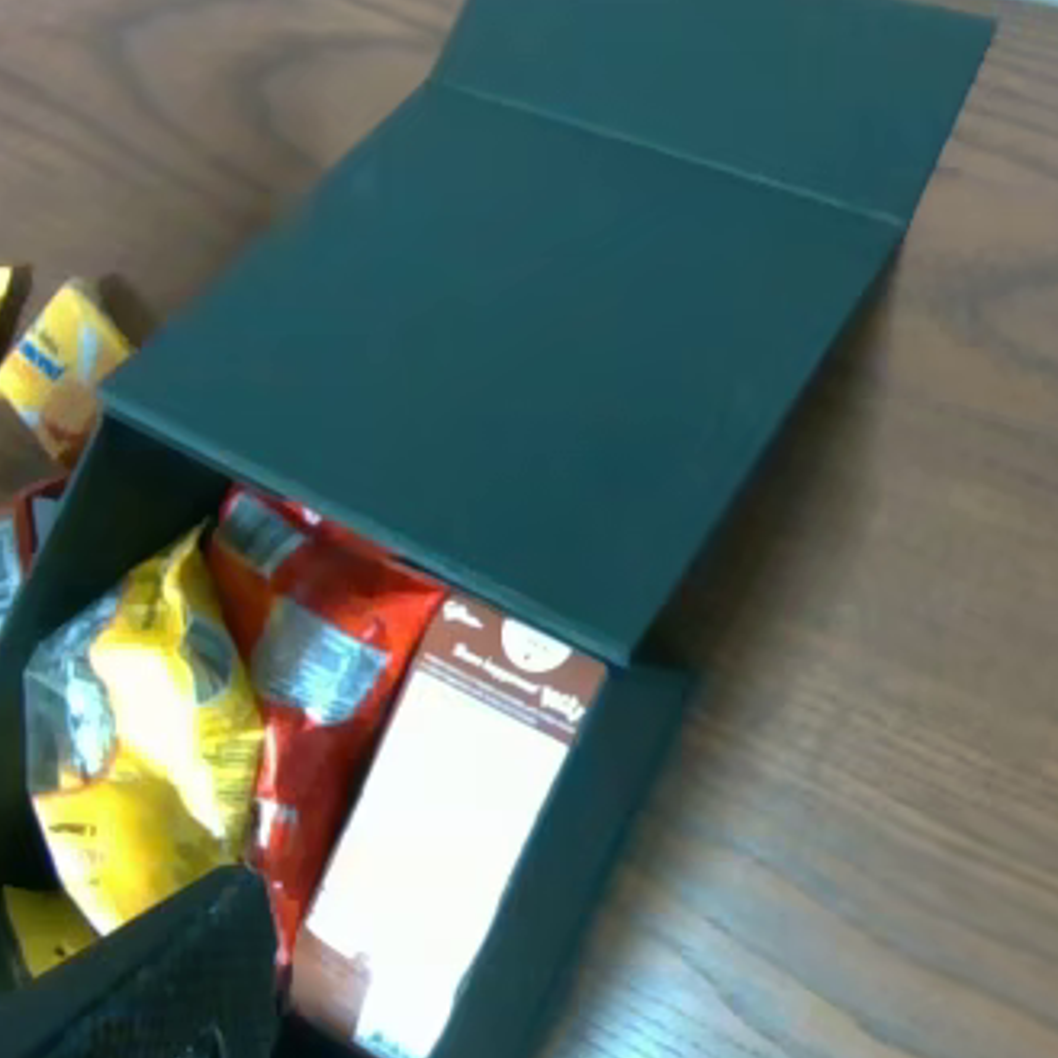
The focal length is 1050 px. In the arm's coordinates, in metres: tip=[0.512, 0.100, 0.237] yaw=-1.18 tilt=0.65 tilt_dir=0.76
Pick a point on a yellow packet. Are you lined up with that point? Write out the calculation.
Yellow packet: pixel (72, 352)
Going straight down, the gripper lands at: (883, 805)
Offset right in the picture ≈ -0.309 m
Offset up in the picture ≈ 0.171 m
Picture right, in the arm's axes = (cos(yaw), sin(yaw)) = (cos(-1.18), sin(-1.18)) = (0.381, -0.925)
Picture up, in the arm's axes = (-sin(yaw), cos(yaw)) = (0.925, 0.381)
Move = offset right × picture right + offset up × picture up = -0.309 × (0.381, -0.925) + 0.171 × (0.925, 0.381) = (0.040, 0.351) m
New position = tip + move = (0.512, 0.100) + (0.040, 0.351) = (0.552, 0.451) m
Distance to move = √(0.040² + 0.351²) = 0.353 m
Lined up (within 0.02 m)? 0.353 ≥ 0.02, so no
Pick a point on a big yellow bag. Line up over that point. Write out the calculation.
Big yellow bag: pixel (143, 712)
Going straight down, the gripper lands at: (883, 805)
Offset right in the picture ≈ -0.214 m
Offset up in the picture ≈ 0.027 m
Picture right, in the arm's axes = (cos(yaw), sin(yaw)) = (cos(-1.18), sin(-1.18)) = (0.381, -0.925)
Picture up, in the arm's axes = (-sin(yaw), cos(yaw)) = (0.925, 0.381)
Move = offset right × picture right + offset up × picture up = -0.214 × (0.381, -0.925) + 0.027 × (0.925, 0.381) = (-0.057, 0.208) m
New position = tip + move = (0.512, 0.100) + (-0.057, 0.208) = (0.455, 0.308) m
Distance to move = √((-0.057)² + 0.208²) = 0.216 m
Lined up to begin with (within 0.02 m)? 0.216 ≥ 0.02, so no
